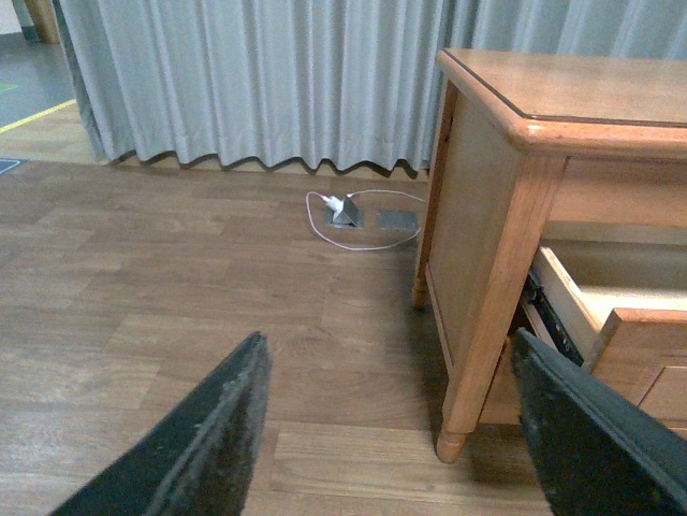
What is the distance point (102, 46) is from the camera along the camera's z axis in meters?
1.423

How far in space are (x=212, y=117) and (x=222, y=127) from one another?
0.055m

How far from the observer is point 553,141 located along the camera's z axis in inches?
13.44

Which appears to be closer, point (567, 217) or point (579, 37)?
point (567, 217)

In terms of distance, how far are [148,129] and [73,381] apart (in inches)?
43.58

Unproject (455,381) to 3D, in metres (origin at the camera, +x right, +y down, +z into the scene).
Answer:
(0.146, 0.151, 0.555)

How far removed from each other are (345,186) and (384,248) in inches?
17.84

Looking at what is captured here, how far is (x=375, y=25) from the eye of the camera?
4.479 feet

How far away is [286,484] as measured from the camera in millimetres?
627

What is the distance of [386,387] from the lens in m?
0.788

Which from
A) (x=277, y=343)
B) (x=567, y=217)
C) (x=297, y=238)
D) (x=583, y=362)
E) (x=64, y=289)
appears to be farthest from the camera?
(x=297, y=238)

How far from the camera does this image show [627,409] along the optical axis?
2.95 inches

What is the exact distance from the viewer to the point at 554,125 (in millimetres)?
340

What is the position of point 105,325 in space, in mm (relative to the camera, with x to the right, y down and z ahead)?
(-508, 130, 911)

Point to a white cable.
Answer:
(311, 221)

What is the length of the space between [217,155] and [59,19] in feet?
2.047

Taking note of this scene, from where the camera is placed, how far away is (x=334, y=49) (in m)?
1.421

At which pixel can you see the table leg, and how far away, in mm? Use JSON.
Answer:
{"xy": [482, 323], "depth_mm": 473}

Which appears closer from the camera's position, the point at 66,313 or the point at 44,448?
the point at 44,448
